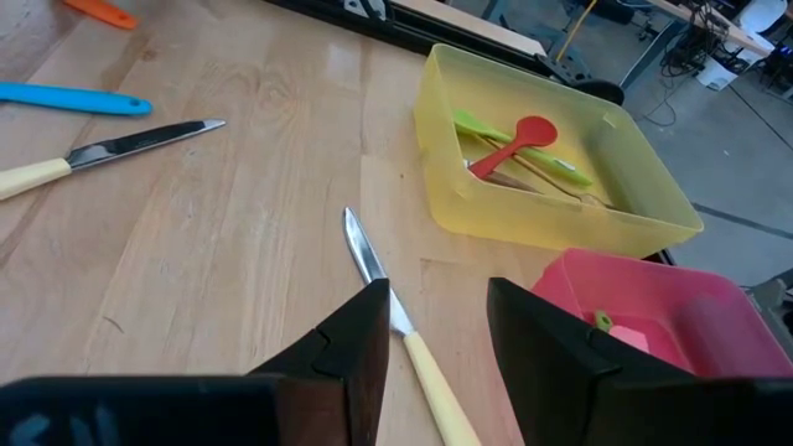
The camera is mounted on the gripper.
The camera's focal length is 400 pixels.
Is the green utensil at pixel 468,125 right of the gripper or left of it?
Right

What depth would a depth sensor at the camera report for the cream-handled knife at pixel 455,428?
About 22.4 centimetres

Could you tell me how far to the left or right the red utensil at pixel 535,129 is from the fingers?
13.8 centimetres to the right

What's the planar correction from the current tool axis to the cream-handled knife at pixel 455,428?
2.1 centimetres to the right; 13.1 centimetres down

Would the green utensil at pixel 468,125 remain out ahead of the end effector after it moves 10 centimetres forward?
Yes

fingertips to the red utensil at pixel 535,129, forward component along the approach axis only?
About 35.1 centimetres

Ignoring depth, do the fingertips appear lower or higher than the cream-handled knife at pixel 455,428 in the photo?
Higher

